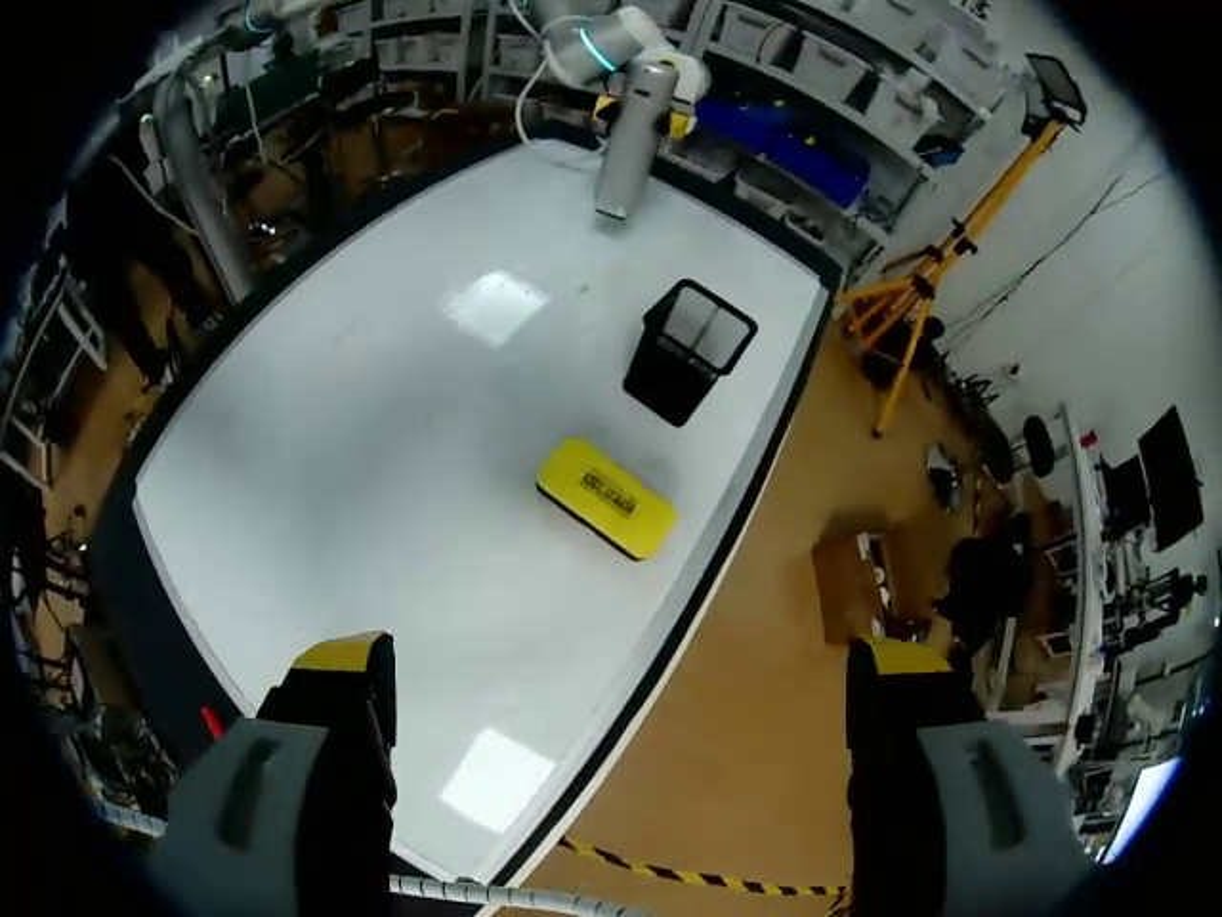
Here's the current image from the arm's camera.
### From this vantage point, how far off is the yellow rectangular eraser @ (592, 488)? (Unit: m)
0.311 meters.

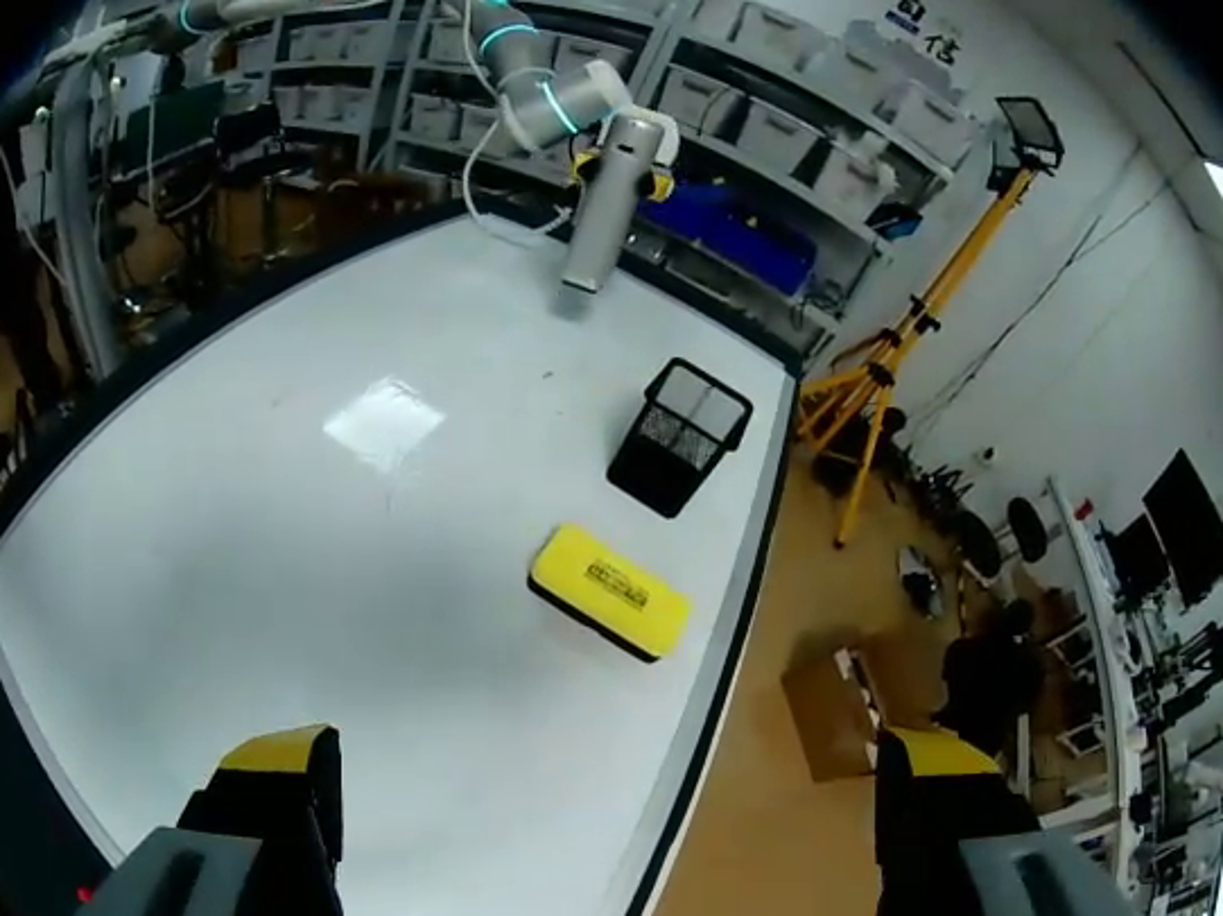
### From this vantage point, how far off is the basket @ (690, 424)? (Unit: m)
0.334 meters.

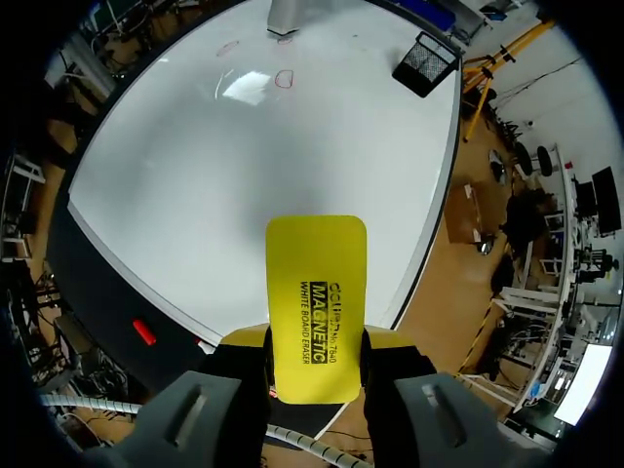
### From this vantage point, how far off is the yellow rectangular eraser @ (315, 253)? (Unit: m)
0.092 meters.

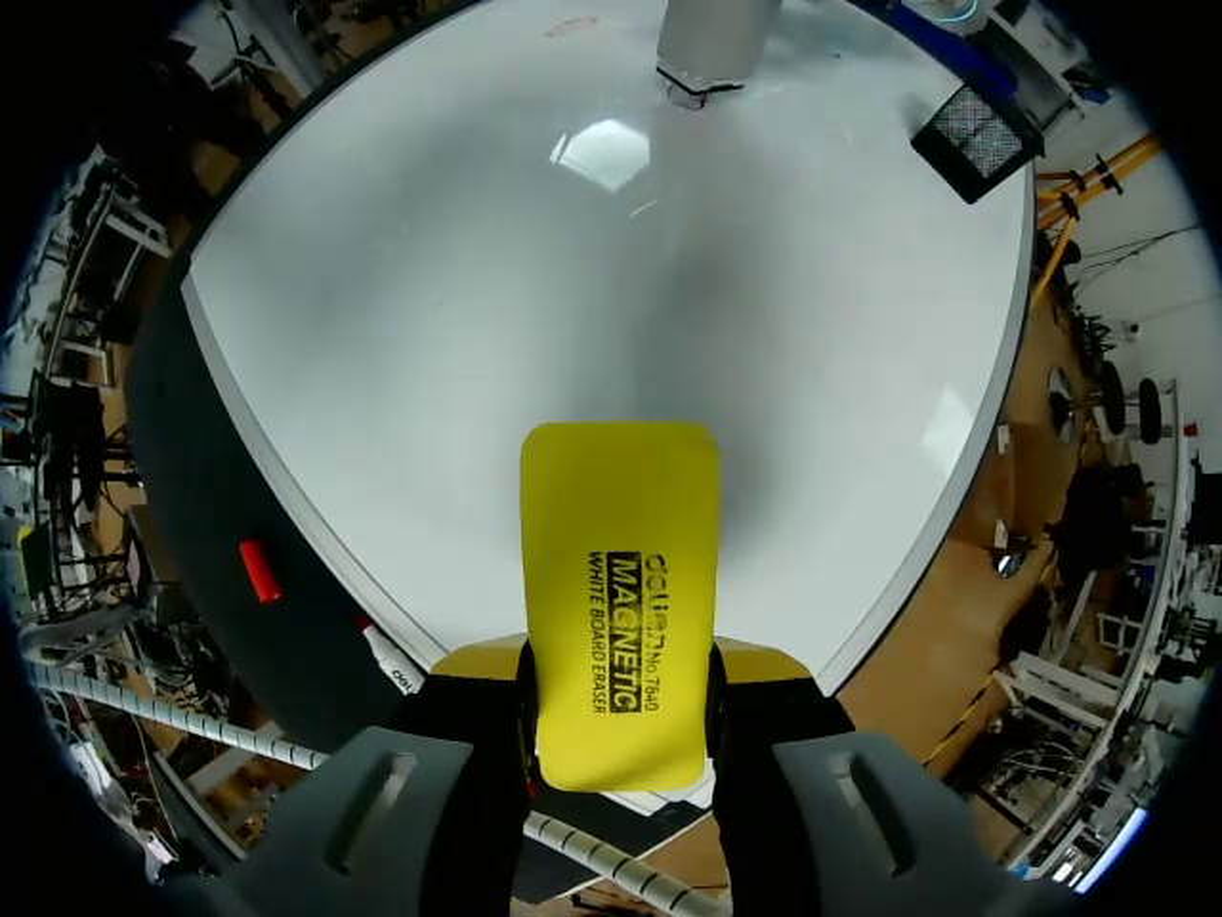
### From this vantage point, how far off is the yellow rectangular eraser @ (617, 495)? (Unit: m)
0.092 meters.

